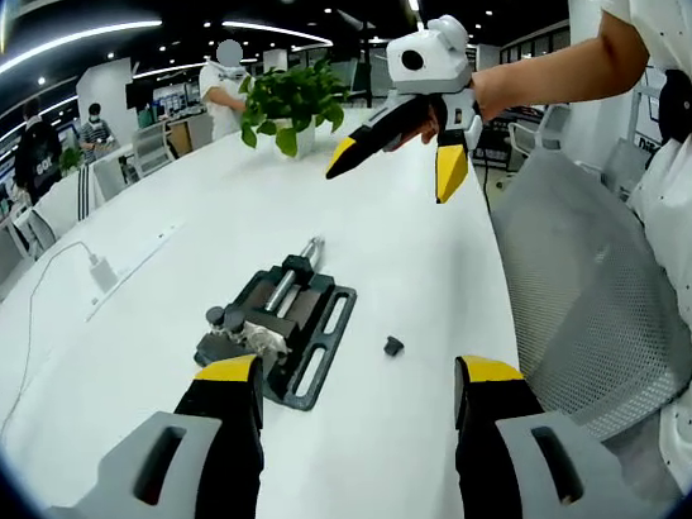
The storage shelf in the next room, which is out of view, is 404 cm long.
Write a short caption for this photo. Grippers above a white table with a vise
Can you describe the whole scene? A dark metal vise and a small black part sit on a long white table, with a gripper's two jaws in the foreground. A person on the right holds another white gripper over the table. A leafy potted plant, chairs and several people can be seen in the office-like room behind.
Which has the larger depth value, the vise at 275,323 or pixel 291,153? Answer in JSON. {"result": "pixel 291,153"}
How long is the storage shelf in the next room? The storage shelf in the next room is 404 cm long.
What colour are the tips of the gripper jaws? Yellow
